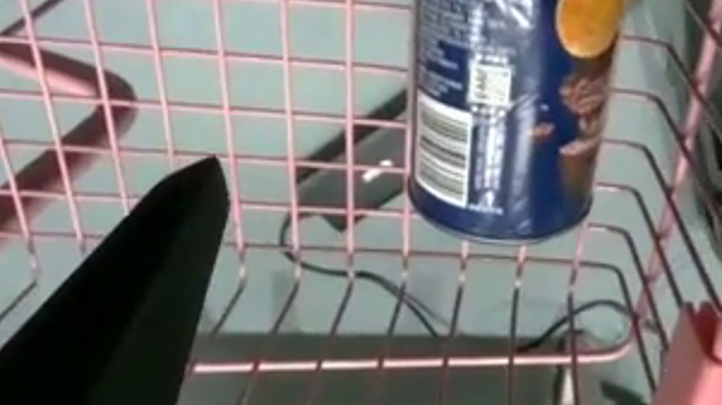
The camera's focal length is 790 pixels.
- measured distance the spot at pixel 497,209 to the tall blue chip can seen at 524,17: 2.6 in
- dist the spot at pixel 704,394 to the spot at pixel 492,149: 4.1 in
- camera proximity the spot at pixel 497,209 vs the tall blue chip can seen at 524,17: the tall blue chip can seen at 524,17
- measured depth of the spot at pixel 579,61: 8.8 in
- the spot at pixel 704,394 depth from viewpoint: 9.1 in
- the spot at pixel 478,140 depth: 9.5 in
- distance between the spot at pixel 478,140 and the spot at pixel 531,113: 0.7 in
